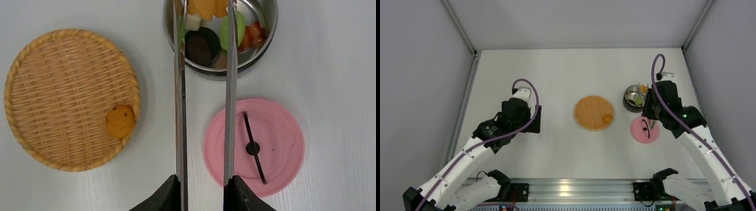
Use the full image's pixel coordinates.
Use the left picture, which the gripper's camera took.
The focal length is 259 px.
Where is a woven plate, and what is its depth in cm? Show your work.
Pixel: (63, 101)
Endpoints: (22, 49), (122, 149)
Size in the image = √((122 − 22)² + (149 − 49)²) = 141 px
Actual size ≈ 17.7 cm
Distance from the camera = focal length × actual size / size in the image = 259 × 17.7 / 141 = 32.5 cm
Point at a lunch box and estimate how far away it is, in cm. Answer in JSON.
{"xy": [269, 15], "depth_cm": 29.2}
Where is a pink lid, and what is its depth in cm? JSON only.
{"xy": [277, 134], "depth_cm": 31.4}
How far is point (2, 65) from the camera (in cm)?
34.8
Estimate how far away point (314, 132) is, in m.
0.32
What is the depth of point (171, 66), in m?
0.33
